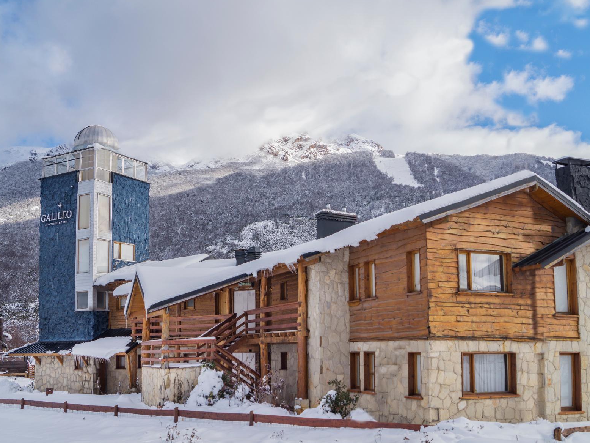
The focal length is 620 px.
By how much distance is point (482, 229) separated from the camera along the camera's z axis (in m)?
16.5

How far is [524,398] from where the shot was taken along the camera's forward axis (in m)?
16.0

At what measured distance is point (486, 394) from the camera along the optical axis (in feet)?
51.2

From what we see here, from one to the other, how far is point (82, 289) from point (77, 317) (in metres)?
1.62

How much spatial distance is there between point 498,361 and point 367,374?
3.82 m

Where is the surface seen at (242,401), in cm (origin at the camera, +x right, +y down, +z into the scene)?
(-174, 589, 2018)

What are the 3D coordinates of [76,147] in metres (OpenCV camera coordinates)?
(-13.68, -4.64, 38.77)

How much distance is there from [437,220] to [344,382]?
6177 mm

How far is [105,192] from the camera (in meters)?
36.3

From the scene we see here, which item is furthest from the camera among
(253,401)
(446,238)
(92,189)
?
(92,189)

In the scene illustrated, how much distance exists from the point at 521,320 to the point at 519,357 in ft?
3.24

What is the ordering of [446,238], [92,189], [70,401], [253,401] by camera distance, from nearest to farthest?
1. [446,238]
2. [253,401]
3. [70,401]
4. [92,189]

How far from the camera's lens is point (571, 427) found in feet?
42.8

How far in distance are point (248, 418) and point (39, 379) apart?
23675 millimetres

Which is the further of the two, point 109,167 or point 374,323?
point 109,167

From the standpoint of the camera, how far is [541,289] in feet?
55.3

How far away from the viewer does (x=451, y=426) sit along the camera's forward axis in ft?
43.5

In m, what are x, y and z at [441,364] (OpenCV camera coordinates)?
(3.58, 3.50, 15.15)

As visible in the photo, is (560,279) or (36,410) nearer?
(560,279)

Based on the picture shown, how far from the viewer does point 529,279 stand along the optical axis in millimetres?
16749

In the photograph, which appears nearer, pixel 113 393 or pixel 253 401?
pixel 253 401

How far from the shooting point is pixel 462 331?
1564cm

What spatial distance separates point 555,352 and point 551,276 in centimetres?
206
